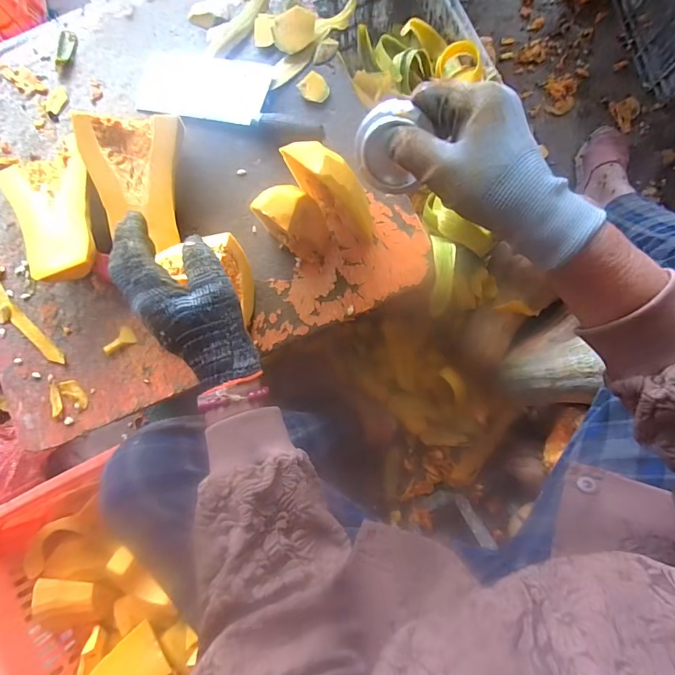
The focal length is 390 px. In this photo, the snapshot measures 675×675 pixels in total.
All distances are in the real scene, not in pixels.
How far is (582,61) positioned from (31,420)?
47.67 inches

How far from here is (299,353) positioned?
0.797 meters

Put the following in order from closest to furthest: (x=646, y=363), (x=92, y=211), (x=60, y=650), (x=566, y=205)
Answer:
1. (x=566, y=205)
2. (x=646, y=363)
3. (x=92, y=211)
4. (x=60, y=650)

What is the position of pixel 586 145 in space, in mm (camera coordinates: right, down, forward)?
(509, -392, 796)

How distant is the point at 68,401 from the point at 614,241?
59.7cm

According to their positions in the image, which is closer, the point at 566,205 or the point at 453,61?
the point at 566,205

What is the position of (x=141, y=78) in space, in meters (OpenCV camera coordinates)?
(-0.283, -0.375, 0.562)

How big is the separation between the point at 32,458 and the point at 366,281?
723 mm

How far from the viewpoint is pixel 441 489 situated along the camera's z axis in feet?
2.396

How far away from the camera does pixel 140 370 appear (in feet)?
1.651

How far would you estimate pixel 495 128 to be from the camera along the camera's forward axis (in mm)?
234

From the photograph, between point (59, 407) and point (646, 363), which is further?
point (59, 407)

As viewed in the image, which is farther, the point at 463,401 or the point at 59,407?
the point at 463,401

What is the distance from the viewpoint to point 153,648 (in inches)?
20.91

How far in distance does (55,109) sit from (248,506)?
63.4 centimetres

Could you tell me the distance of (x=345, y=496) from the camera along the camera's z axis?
75.2 cm

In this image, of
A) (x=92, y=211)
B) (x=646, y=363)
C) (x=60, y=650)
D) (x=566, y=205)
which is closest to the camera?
(x=566, y=205)

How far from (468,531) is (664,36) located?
3.320ft

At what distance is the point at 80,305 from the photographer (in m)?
0.518

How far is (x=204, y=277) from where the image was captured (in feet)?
1.010

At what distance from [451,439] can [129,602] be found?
1.896 feet

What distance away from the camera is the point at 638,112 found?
0.800 m

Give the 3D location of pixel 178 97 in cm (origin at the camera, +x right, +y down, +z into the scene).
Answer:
(-22.2, -33.6, 54.4)
